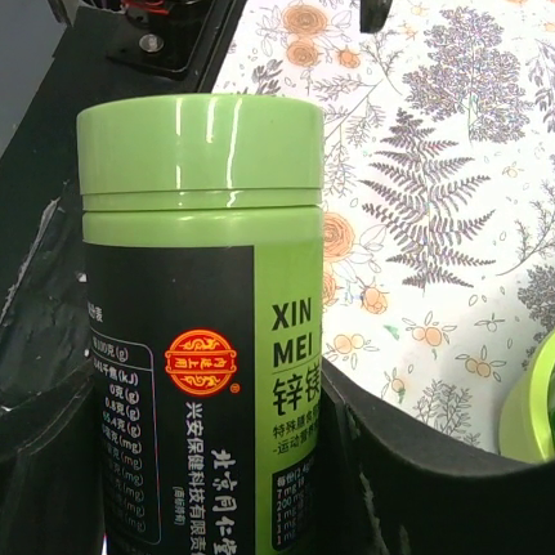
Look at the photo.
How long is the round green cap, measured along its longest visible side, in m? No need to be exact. 0.04 metres
